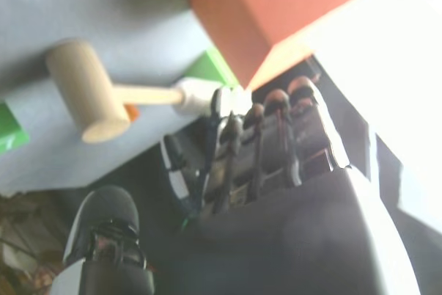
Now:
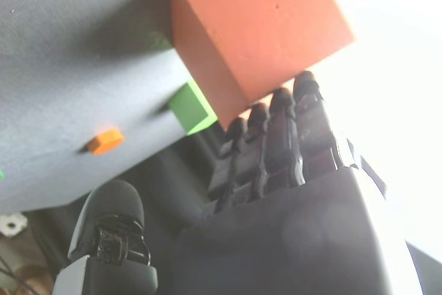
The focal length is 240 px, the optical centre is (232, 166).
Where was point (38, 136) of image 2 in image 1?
[61, 104]
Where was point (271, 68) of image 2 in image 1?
[300, 11]
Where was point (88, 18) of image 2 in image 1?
out of view
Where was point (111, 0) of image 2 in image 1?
out of view
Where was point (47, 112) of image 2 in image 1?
hidden
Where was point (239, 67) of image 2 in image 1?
[267, 10]
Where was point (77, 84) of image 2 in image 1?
[99, 44]
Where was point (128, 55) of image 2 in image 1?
[149, 14]
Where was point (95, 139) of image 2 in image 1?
hidden
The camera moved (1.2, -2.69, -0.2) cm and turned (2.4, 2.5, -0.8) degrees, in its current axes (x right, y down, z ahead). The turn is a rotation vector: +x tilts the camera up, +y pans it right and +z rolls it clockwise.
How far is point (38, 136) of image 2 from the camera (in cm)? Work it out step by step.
Same point in image 1: (61, 104)
Lens distortion: small
With the camera's turn undone = (61, 104) rotated by (-2.4, -2.5, 0.8) degrees = (47, 110)
Parallax in y = 110 − 136 = -26 px
Pixels from centre = 110 − 166 = -56 px
Depth = (focal length × move down − pixels from centre × move ahead) / parallax = (240 × (-2.69) − (-56) × (-0.2)) / (-26) = (-645.6 − 11.2) / (-26) = -656.8 / (-26) = 25.3 cm
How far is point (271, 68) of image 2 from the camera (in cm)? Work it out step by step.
Same point in image 1: (300, 11)
Lens distortion: small
With the camera's turn undone = (300, 11) rotated by (-2.4, -2.5, 0.8) degrees = (289, 27)
Parallax in y = 27 − 68 = -41 px
Pixels from centre = 27 − 166 = -139 px
Depth = (focal length × move down − pixels from centre × move ahead) / parallax = (240 × (-2.69) − (-139) × (-0.2)) / (-41) = (-645.6 − 27.8) / (-41) = -673.4 / (-41) = 16.4 cm
